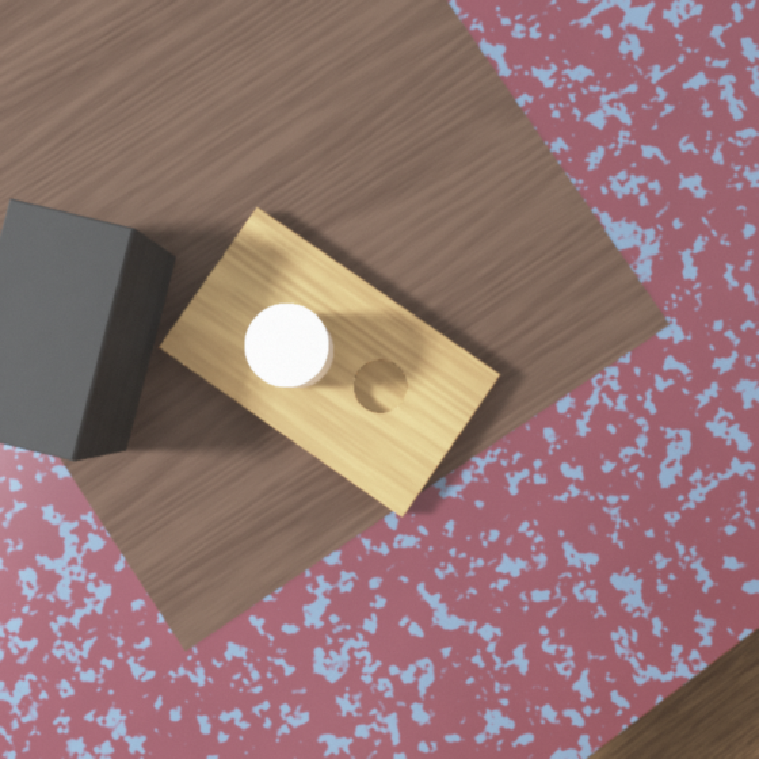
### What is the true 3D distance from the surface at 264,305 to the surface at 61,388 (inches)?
3.8

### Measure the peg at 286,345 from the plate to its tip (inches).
1.2

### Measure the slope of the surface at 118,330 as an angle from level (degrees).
90

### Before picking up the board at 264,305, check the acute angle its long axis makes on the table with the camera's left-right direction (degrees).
35

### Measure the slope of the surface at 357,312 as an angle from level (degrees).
0

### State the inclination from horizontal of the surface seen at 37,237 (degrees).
0

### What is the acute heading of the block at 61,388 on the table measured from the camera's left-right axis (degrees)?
76

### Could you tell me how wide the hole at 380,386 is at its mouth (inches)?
1.0

